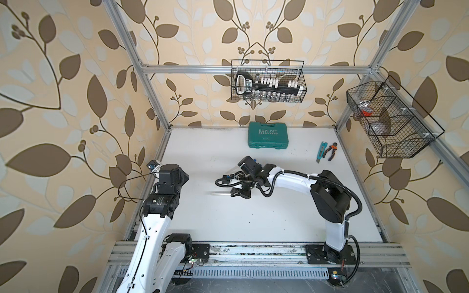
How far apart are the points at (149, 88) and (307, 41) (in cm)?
86.5
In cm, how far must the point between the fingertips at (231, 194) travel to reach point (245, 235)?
18.5
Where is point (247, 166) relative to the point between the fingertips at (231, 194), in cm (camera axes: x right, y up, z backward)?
7.1, 15.1, 13.0
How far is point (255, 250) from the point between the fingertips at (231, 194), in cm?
25.4
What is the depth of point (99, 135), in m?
0.694
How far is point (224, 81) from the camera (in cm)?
98.4
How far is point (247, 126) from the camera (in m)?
1.245
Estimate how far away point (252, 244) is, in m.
0.784
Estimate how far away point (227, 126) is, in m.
1.257
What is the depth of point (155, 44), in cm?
85.9
